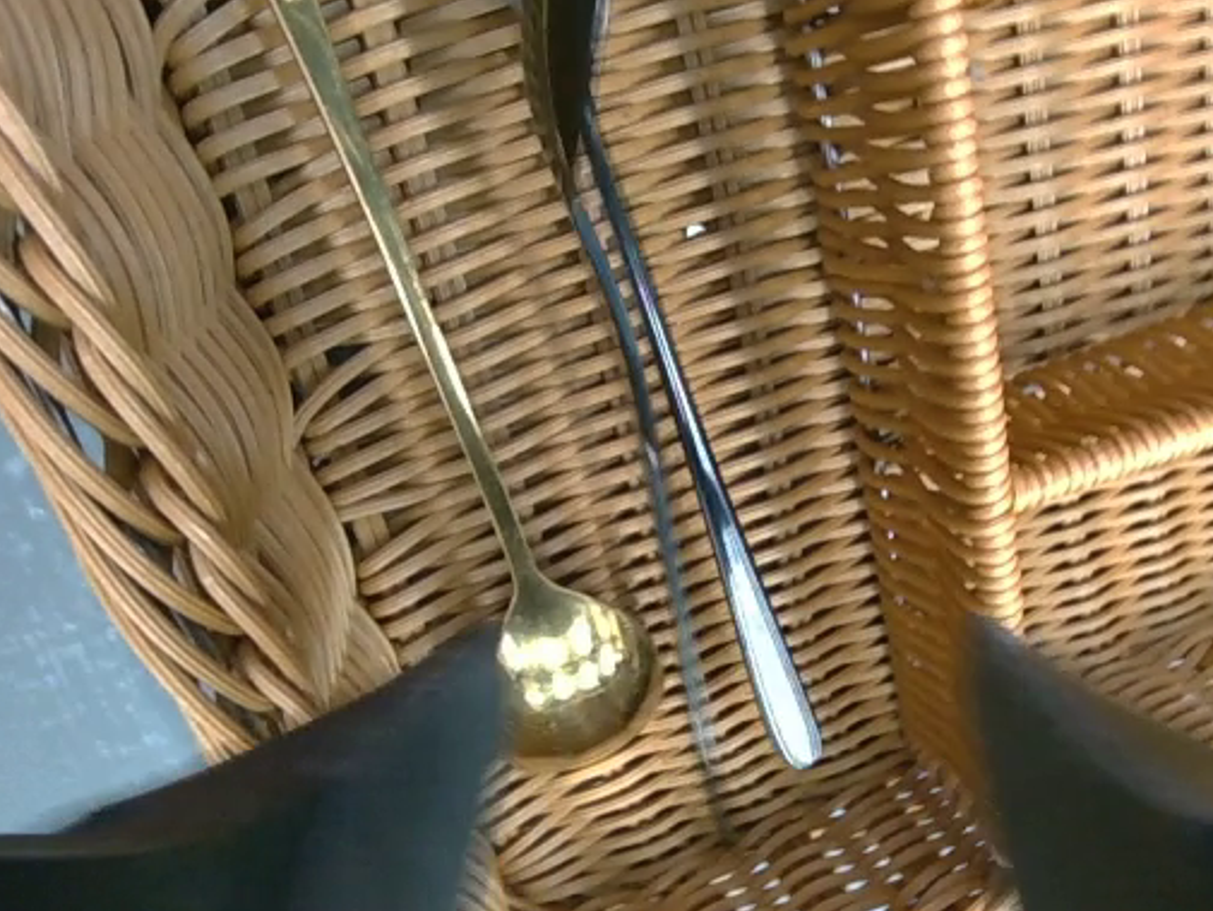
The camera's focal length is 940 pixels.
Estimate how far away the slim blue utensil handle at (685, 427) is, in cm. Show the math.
Physical span ≈ 14.2 cm
Opposite edges: (583, 142), (806, 765)
Apparent span = √((806 - 583)² + (765 - 142)²) = 662 px
Distance from the camera = focal length · physical span / apparent span = 940 · 14.2 / 662 = 20.2 cm
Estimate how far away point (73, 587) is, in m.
0.173
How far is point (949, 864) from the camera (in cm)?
21.2
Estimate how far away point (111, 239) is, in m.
0.115
